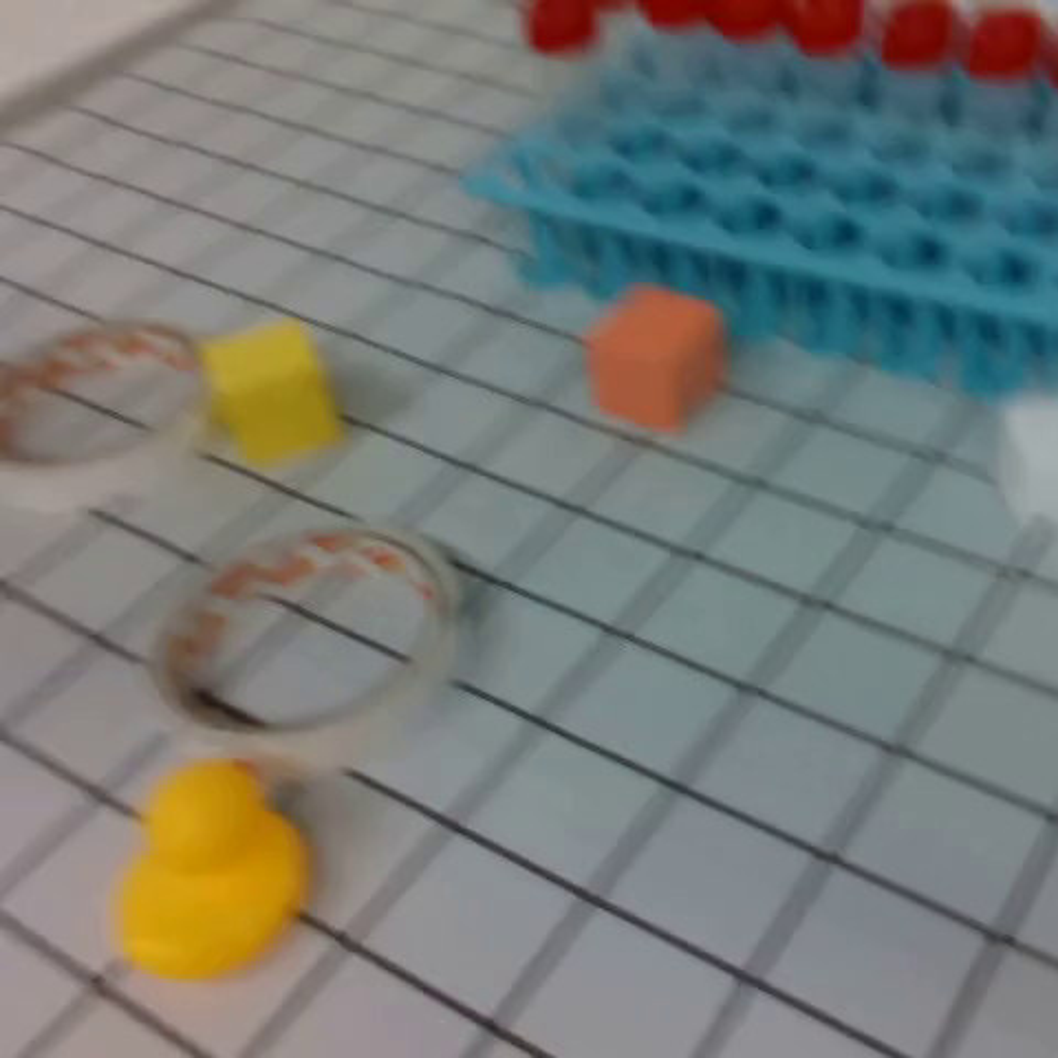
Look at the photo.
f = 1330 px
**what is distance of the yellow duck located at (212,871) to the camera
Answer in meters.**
From the viewpoint of this photo, the yellow duck located at (212,871) is 0.334 meters away.

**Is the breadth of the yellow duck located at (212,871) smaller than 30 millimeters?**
No

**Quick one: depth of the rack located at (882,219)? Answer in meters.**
From the lens, the rack located at (882,219) is about 0.474 meters away.

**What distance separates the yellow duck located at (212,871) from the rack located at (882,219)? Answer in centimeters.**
As the crow flies, the yellow duck located at (212,871) to the rack located at (882,219) is 30.6 centimeters.

